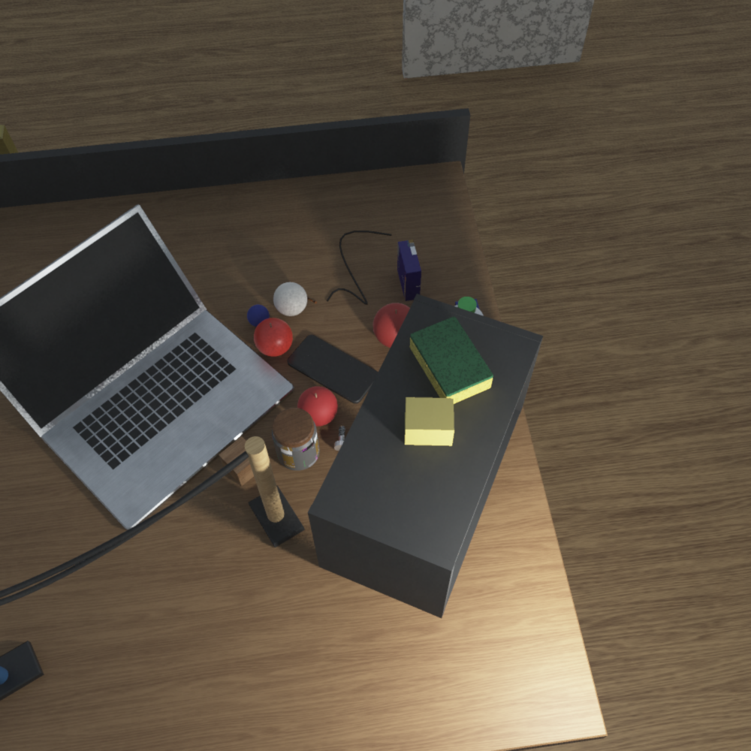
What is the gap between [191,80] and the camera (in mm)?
2809

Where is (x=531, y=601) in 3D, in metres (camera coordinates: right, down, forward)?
(0.231, 0.335, 1.224)

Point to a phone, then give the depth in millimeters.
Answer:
(333, 369), 1428 millimeters

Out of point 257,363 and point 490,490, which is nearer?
point 490,490

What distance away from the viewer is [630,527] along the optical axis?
1.963 meters

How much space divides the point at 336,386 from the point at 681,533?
40.30 inches

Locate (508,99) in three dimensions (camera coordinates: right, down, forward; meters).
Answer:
(0.443, -0.917, 2.743)

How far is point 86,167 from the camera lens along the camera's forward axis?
1.584 metres

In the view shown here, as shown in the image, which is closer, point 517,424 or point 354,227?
point 517,424

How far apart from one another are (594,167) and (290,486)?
1710 millimetres

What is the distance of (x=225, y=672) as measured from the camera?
1.176 meters

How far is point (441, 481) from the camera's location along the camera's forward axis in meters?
1.088

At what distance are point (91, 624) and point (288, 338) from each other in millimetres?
546

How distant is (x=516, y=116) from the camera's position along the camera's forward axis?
106.29 inches

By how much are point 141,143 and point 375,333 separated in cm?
59.1

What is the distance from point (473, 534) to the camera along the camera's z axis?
50.21 inches

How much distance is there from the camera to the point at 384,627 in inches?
47.49

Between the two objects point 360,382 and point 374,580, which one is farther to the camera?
point 360,382
